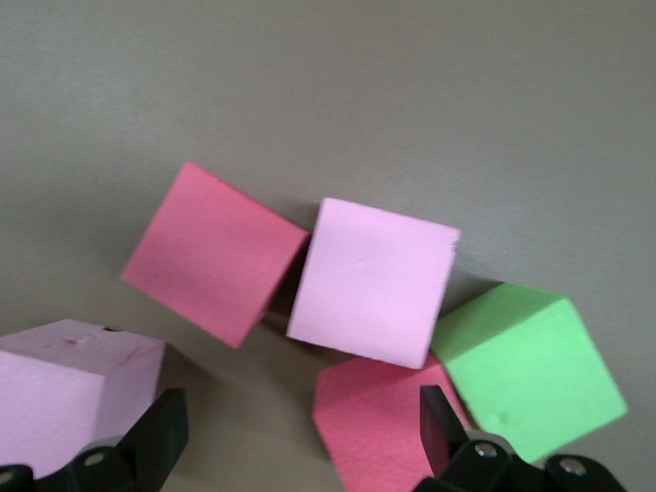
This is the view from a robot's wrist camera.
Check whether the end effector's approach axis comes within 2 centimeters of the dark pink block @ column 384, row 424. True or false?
False
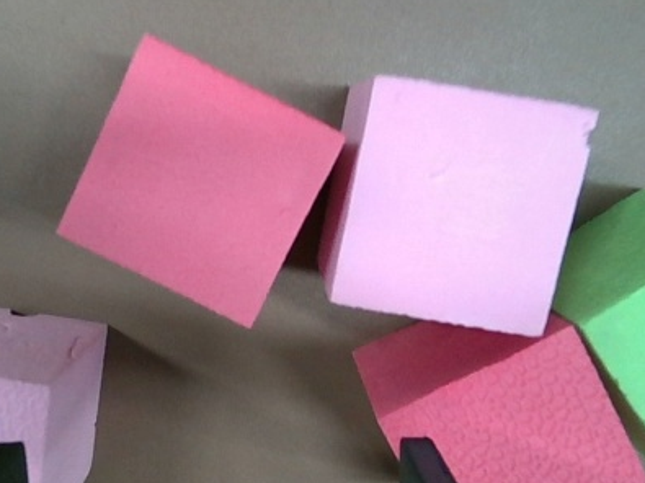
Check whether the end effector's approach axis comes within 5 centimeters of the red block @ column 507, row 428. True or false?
False
